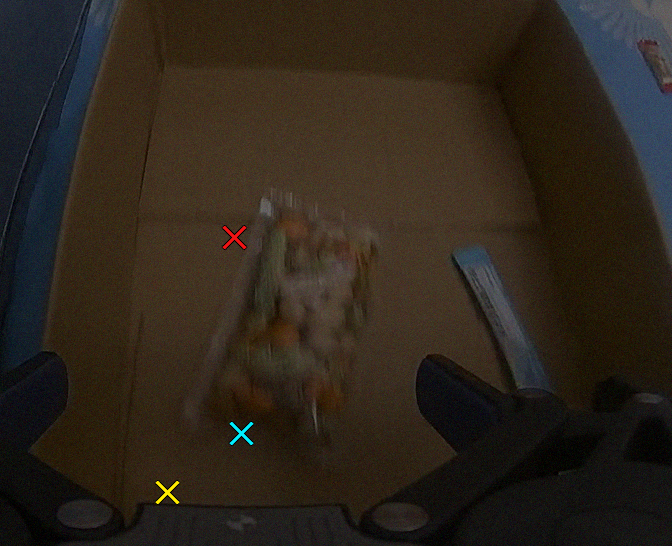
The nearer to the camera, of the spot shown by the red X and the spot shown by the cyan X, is the spot shown by the cyan X.
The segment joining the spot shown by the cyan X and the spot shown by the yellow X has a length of 47 mm.
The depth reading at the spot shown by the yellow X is 237 mm.
